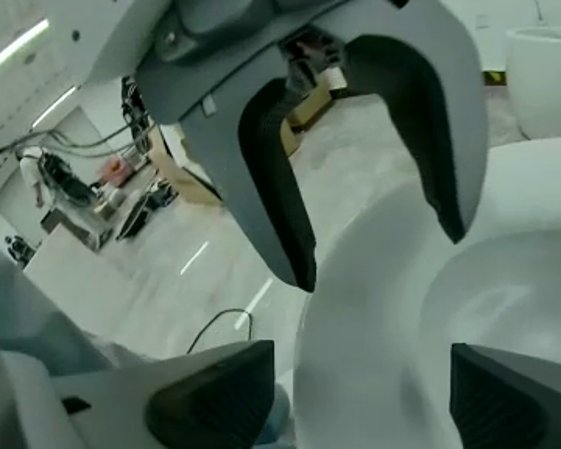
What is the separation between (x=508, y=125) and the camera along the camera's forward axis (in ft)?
2.091

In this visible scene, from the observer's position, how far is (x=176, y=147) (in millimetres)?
1133

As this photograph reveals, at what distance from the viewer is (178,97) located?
102mm

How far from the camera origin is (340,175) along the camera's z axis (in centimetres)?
109.2

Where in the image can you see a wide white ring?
[366, 362]

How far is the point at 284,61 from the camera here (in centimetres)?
8.8

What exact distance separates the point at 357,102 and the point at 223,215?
4.475 ft

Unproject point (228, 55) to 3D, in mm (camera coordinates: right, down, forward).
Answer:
(-26, -69, 90)

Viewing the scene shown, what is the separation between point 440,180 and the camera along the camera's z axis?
86 millimetres

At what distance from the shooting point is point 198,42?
0.088 meters

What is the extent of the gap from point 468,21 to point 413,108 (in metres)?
1.720

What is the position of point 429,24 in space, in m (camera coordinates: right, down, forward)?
(0.050, -0.081, 0.062)

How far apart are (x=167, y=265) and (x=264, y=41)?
1.552 meters

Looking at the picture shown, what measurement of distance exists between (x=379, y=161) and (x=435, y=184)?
102.9 centimetres

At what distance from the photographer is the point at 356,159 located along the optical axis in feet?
3.658

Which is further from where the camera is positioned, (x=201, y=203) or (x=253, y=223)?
(x=201, y=203)

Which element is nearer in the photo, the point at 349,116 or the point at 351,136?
the point at 351,136

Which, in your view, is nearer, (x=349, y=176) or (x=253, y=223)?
(x=253, y=223)
